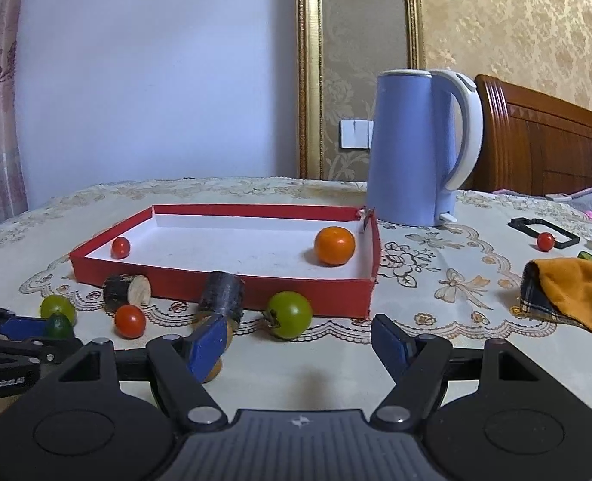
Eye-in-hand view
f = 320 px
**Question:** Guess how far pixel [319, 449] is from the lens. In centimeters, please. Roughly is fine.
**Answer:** 5 cm

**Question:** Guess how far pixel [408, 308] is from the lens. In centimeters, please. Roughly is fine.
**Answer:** 26 cm

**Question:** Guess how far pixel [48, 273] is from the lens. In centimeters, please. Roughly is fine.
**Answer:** 32 cm

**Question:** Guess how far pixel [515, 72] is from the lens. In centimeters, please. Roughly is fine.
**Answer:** 91 cm

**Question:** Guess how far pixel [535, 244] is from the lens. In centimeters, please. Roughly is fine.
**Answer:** 38 cm

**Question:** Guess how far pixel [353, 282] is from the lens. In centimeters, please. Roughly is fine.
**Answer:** 24 cm

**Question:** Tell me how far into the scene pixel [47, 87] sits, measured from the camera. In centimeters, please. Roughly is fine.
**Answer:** 91 cm

